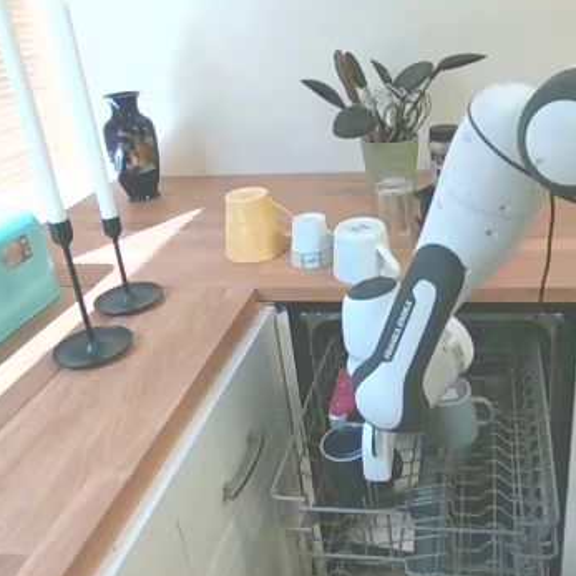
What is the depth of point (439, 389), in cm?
77.2
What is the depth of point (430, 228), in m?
0.70
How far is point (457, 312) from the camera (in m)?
0.70
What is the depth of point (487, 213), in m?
0.67
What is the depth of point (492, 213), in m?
0.67
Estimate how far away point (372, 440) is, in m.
0.85
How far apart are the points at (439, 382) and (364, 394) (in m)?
0.09
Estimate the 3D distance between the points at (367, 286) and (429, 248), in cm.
19.2
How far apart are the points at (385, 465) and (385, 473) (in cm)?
1.3
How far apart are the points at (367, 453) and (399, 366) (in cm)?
19.5
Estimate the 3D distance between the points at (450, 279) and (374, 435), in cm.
29.2
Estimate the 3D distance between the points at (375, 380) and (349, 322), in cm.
11.5
